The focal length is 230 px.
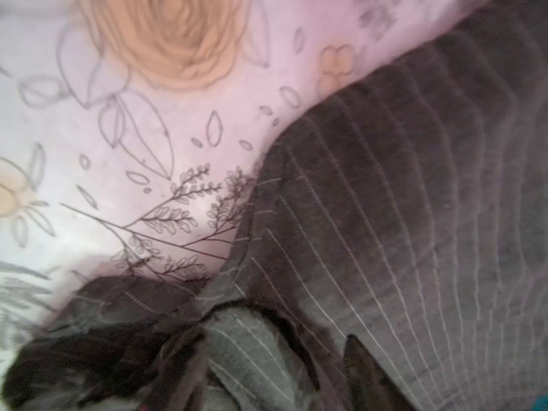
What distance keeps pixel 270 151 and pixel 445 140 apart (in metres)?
0.06

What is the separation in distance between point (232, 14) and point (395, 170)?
7.0 cm

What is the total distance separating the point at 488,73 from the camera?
0.08 m

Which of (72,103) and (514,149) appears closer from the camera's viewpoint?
(72,103)

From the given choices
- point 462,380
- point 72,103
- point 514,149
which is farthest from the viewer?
point 462,380

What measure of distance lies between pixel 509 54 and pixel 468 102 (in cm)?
1.8

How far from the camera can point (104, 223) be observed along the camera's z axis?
0.08 metres

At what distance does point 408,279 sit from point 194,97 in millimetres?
123

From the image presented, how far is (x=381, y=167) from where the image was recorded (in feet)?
0.27

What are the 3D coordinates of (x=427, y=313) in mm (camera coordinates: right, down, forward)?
(94, 62, 136)

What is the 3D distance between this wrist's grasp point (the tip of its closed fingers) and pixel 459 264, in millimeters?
108

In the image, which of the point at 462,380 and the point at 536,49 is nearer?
the point at 536,49

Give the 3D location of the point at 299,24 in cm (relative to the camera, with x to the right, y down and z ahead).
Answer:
(0.8, -5.1, 7.2)

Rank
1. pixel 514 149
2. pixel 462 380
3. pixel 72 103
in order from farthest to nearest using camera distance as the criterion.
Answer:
1. pixel 462 380
2. pixel 514 149
3. pixel 72 103

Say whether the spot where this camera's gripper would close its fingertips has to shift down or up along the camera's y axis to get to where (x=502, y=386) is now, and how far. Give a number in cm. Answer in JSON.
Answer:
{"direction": "down", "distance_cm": 13.8}

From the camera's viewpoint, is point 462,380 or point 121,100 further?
point 462,380

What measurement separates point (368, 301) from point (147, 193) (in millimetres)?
107

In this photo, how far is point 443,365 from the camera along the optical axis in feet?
0.59

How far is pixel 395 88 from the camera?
0.08 meters

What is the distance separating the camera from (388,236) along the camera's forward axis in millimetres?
97

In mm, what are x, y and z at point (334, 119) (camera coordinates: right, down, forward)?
(21, -27, 80)

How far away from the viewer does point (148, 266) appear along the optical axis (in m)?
0.09

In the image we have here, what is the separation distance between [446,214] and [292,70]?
8.6cm

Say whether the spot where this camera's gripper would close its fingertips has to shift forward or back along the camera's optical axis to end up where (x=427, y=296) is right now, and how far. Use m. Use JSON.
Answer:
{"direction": "forward", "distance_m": 0.036}

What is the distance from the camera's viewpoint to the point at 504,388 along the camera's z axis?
0.25 m

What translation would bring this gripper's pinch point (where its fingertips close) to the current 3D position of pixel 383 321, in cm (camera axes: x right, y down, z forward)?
(6.1, 0.6, 3.4)

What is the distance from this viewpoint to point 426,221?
0.10m
